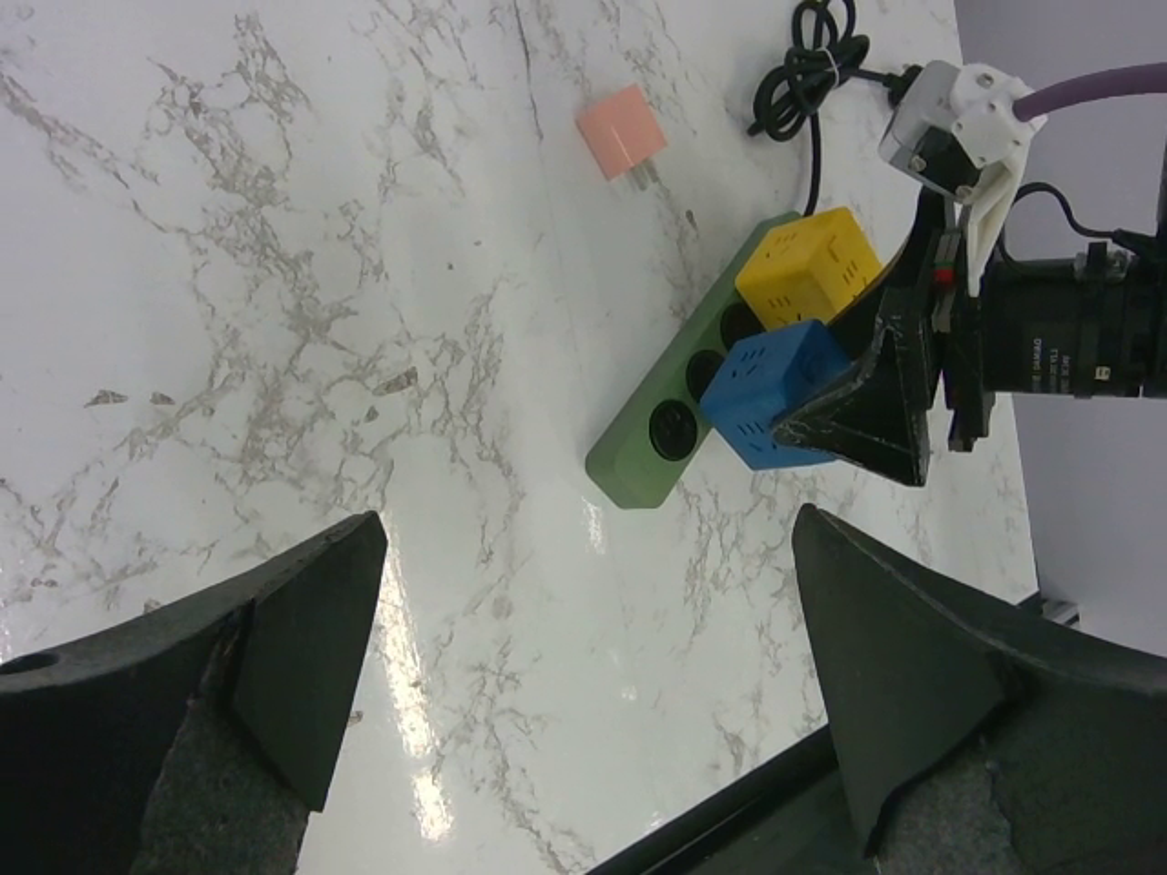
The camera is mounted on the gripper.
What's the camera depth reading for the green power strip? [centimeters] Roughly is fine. 42 cm
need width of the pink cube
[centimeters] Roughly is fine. 4 cm
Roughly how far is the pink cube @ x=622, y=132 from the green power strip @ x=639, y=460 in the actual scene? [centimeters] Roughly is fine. 20 cm
